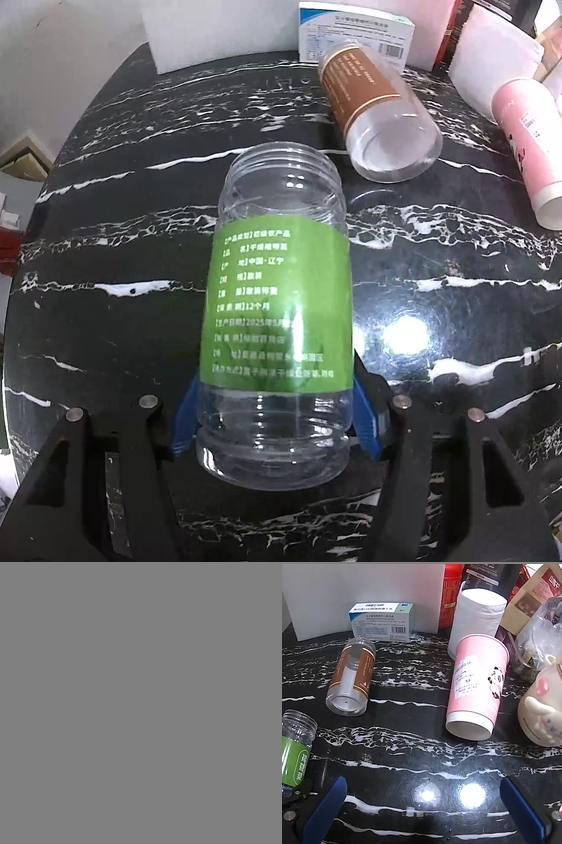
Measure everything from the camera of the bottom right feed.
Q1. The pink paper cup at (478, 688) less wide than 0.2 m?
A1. yep

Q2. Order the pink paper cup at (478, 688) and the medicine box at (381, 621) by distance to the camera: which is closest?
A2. It looks like the pink paper cup is nearer.

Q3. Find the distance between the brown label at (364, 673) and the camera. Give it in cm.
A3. It's roughly 24.8 cm from the lens.

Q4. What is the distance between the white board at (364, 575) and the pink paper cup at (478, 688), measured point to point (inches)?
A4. Around 11.5 in.

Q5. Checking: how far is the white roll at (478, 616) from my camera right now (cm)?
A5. It's 23.1 cm away.

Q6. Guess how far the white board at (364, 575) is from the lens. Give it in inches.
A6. 9.8 in.

